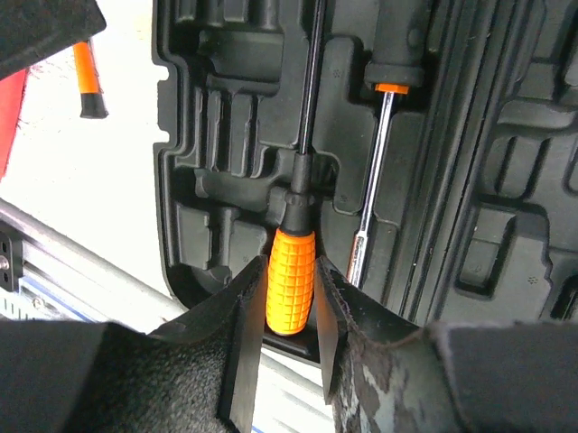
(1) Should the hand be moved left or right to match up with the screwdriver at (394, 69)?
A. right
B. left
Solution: A.
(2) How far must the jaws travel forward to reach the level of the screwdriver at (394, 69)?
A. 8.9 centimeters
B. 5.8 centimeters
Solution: B.
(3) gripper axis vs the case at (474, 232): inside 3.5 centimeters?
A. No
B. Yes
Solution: A.
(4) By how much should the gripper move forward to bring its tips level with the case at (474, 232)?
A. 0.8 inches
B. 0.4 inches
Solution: B.
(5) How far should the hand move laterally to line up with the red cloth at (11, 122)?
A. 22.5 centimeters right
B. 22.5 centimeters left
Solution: B.
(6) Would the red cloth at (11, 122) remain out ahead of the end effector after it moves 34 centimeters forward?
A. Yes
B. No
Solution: B.
